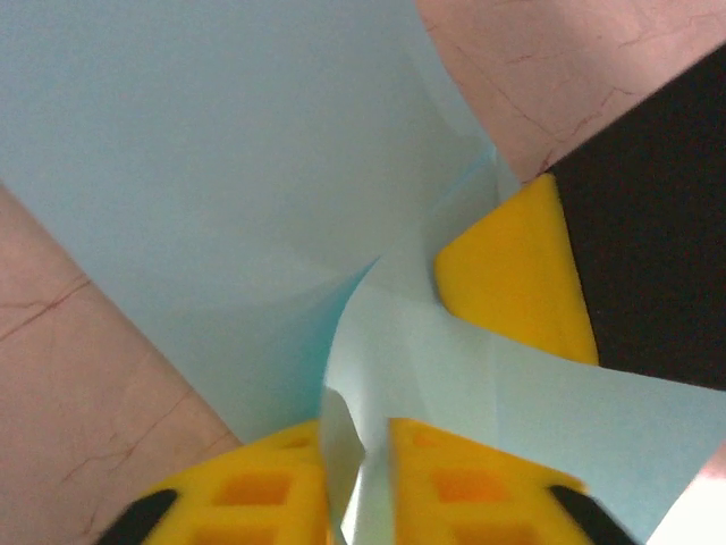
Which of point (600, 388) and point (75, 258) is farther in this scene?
point (600, 388)

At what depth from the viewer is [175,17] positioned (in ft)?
0.293

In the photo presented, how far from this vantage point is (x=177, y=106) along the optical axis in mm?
88

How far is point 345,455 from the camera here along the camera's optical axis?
9.0cm

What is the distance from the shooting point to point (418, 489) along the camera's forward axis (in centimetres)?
6.4

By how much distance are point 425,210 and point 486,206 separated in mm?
20

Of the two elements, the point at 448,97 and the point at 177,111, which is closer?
the point at 177,111

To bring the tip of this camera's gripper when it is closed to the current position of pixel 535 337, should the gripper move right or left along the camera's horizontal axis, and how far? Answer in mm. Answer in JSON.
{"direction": "right", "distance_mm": 33}

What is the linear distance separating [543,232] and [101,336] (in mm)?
81

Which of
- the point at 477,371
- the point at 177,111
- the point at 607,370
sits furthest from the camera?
the point at 607,370

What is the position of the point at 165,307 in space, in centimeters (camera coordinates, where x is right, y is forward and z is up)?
(-3.6, 8.4, -0.6)

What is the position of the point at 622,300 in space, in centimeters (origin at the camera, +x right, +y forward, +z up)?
(4.4, 7.3, -0.4)

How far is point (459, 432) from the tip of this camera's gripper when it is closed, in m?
0.029

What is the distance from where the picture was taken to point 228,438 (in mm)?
87

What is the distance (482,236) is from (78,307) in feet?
0.253

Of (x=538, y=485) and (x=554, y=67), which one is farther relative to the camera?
(x=554, y=67)

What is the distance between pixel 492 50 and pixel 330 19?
50 mm

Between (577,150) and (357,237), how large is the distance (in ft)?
0.159

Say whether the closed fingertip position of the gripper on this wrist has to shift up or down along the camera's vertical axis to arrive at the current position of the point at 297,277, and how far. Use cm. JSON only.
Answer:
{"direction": "up", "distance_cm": 3.4}

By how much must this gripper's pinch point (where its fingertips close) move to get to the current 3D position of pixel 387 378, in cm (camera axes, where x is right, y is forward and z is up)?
(0.6, 0.8, 1.2)

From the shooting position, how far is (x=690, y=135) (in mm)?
65

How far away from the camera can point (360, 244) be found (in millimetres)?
103

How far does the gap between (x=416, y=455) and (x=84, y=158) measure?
7.9 centimetres

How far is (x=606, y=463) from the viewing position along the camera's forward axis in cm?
12.9

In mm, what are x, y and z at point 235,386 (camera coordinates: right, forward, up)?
(-24, 89, -22)

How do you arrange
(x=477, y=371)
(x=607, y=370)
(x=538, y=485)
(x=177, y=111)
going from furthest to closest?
(x=607, y=370)
(x=477, y=371)
(x=177, y=111)
(x=538, y=485)

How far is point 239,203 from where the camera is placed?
0.092 m
